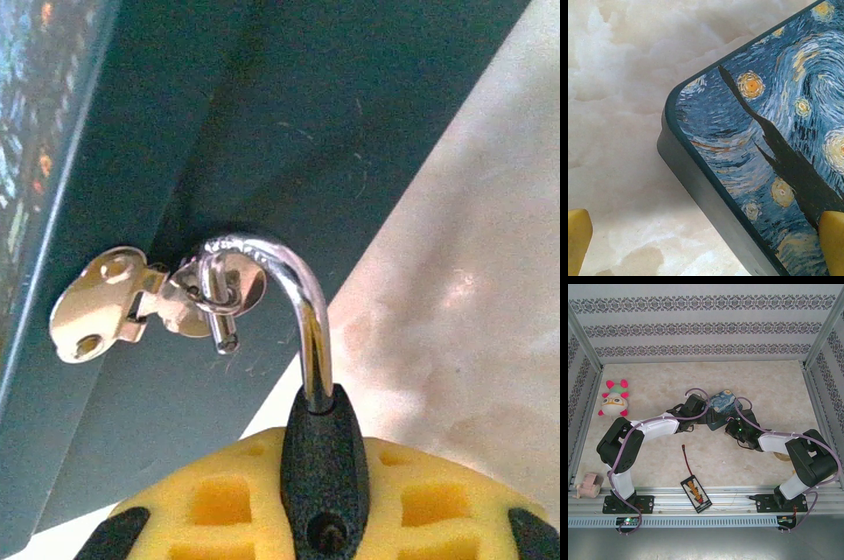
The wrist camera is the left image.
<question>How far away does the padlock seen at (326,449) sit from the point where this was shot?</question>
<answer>7.7 cm</answer>
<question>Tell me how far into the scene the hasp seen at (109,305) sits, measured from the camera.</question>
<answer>7.8 cm</answer>
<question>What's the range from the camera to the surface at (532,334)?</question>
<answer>8.6 cm</answer>
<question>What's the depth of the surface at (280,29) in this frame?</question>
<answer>6.6 cm</answer>
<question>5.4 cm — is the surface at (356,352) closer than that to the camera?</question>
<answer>No</answer>
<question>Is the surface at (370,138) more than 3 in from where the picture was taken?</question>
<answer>Yes</answer>
